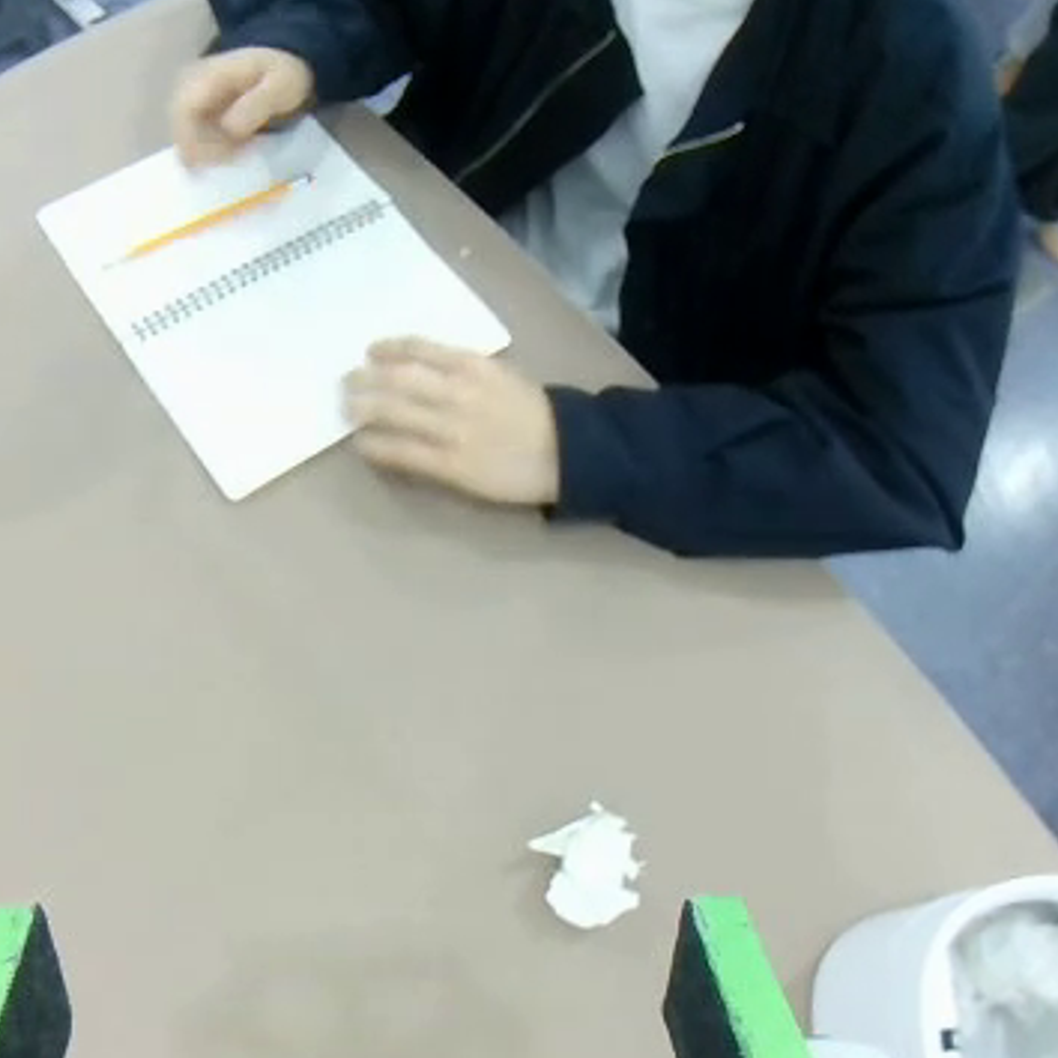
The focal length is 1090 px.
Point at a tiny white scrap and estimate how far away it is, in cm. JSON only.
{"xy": [590, 898], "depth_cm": 57.5}
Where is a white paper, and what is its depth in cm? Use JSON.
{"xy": [252, 369], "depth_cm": 65.6}
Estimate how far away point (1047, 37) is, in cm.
142.0
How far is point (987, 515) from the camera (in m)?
1.718
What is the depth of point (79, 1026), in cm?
53.3
